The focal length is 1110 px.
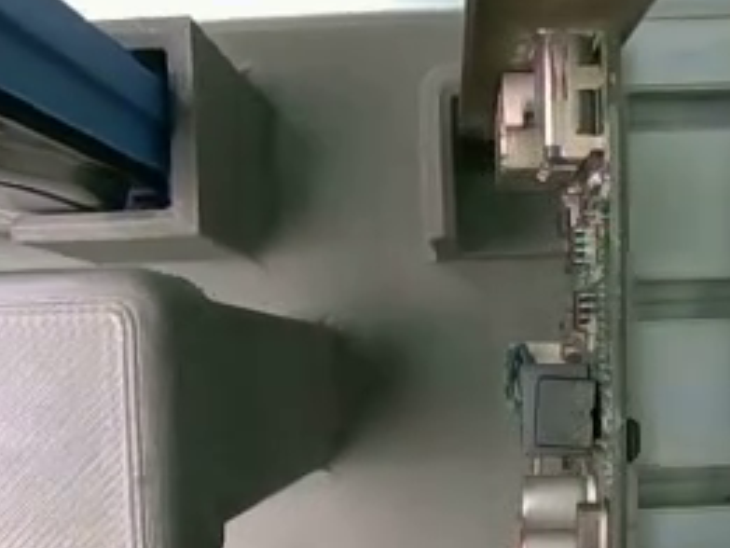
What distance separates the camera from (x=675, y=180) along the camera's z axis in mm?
230

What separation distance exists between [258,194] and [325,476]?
0.196 ft

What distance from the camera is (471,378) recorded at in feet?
0.75

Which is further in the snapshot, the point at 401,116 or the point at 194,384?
the point at 401,116

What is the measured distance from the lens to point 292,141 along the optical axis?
237mm

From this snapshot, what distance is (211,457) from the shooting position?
10.4 centimetres

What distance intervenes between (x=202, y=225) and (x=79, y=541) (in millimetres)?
111

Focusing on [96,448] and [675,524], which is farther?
[675,524]

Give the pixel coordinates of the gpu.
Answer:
[583,390]

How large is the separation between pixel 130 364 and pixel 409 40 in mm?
157

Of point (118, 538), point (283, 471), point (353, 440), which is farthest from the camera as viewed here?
point (353, 440)

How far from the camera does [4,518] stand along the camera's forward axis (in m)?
0.09

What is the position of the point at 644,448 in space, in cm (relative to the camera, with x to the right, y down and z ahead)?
(5.9, 3.7, 22.7)

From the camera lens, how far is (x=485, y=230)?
20.7 centimetres

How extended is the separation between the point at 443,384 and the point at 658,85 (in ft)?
0.25

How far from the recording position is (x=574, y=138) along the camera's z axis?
12.8 centimetres

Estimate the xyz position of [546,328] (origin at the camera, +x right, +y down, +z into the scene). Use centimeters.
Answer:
(3.8, 1.1, 22.7)

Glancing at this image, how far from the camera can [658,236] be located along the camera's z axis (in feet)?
0.75
